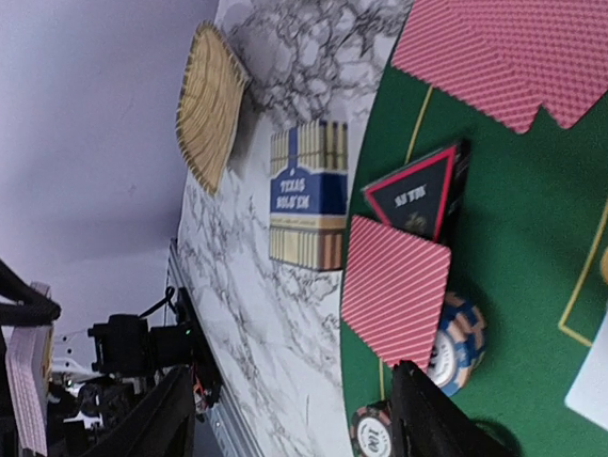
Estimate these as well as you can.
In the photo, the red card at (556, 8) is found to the right of the gripper.
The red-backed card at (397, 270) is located 8 centimetres from the end effector's fingertips.
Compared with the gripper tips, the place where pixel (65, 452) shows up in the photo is lower.
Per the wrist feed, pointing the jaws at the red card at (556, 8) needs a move up.
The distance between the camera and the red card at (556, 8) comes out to 10 centimetres.
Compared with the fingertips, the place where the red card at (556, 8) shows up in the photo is higher.
